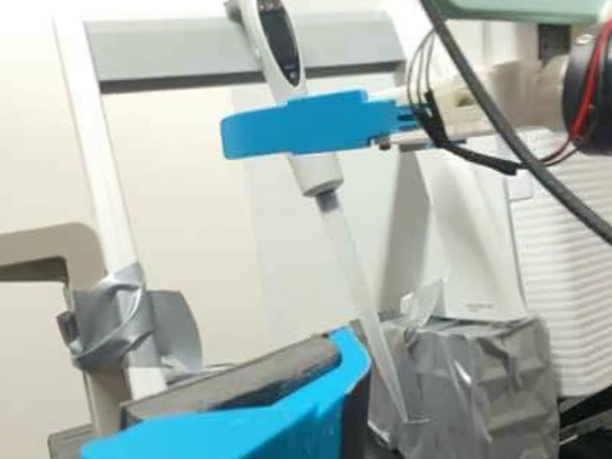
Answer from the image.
(1) The pipette at column 283, row 63 — depth? No need to be exact.
Solution: 48 cm
(2) The point at column 382, row 300 — depth? No need to be exact.
Solution: 63 cm
(3) The point at column 369, row 259 — depth? No need to be exact.
Solution: 64 cm
(4) The point at column 55, row 388 — depth? No need to be exact.
Solution: 109 cm
(5) The point at column 17, row 295 — depth? No need to be exact.
Solution: 108 cm
(6) The point at column 166, row 188 — depth? No need to be exact.
Solution: 108 cm
